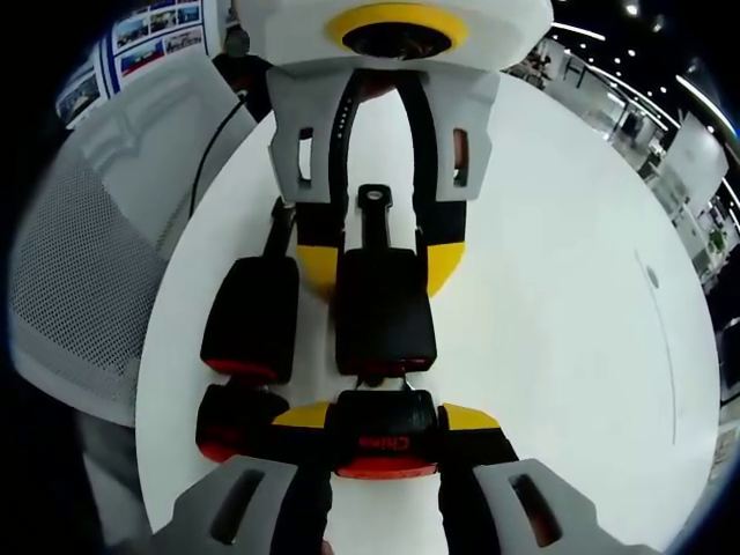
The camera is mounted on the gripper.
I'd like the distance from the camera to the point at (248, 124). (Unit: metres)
0.299 m
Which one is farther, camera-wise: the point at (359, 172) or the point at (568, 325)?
the point at (359, 172)
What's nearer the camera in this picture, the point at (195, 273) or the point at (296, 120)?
the point at (296, 120)
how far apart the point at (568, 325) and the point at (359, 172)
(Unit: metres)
0.249 m
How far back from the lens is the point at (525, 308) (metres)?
0.170 m
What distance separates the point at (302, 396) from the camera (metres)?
0.133 m
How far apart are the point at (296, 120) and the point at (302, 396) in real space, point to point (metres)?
0.145 m
